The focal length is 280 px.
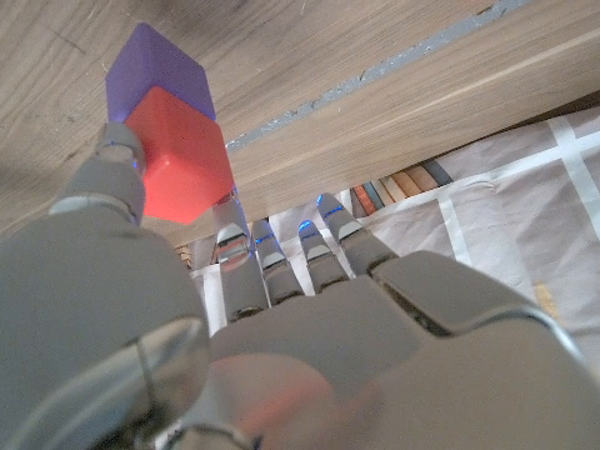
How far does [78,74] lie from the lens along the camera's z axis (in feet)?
0.798

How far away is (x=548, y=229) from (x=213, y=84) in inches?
18.36

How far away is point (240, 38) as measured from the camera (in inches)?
9.53

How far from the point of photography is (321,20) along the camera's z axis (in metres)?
0.243

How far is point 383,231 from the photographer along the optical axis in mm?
515

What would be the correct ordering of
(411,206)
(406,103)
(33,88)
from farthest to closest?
(411,206) → (406,103) → (33,88)

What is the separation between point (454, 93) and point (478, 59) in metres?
0.046

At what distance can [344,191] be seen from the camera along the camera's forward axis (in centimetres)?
58.4

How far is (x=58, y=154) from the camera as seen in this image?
0.334 metres

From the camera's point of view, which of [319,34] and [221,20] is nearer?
[221,20]

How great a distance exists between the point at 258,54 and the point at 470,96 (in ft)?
0.910

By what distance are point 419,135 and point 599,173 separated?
8.77 inches

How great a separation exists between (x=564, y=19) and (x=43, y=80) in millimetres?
490

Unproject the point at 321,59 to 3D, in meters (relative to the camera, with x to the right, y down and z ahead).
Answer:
(0.020, -0.148, 0.278)

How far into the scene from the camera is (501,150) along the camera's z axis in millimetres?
448

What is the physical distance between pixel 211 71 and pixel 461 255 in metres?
0.421

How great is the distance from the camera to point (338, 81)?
0.308m

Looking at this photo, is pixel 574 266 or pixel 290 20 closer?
pixel 290 20

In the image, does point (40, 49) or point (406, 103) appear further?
point (406, 103)

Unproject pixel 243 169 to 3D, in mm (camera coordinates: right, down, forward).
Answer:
(-92, -81, 442)

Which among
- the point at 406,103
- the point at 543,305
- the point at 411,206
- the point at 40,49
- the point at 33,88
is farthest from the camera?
the point at 411,206

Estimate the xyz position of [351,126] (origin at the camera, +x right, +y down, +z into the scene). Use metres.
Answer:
(0.069, -0.122, 0.387)

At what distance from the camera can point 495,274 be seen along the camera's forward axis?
1.394 feet
